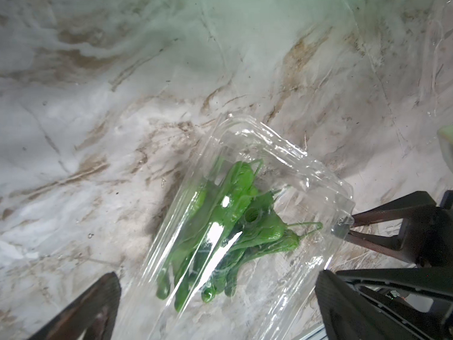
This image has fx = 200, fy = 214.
The container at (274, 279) lies roughly 19 centimeters from the fingertips.
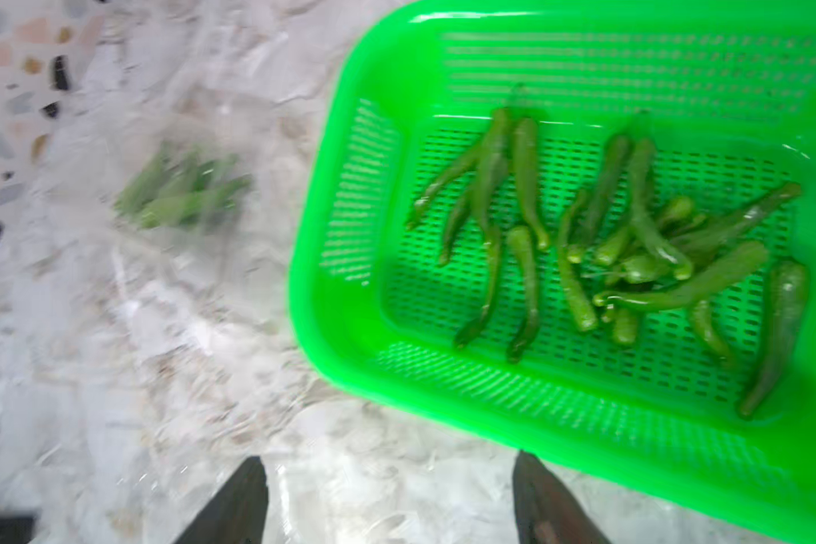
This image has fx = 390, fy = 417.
The green basket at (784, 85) lies roughly 33 centimeters from the fingertips.
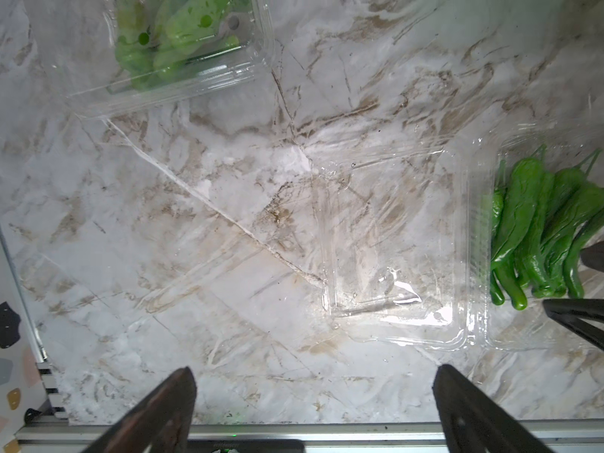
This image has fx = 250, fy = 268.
The container at (127, 54) lies roughly 25 centimeters from the fingertips.
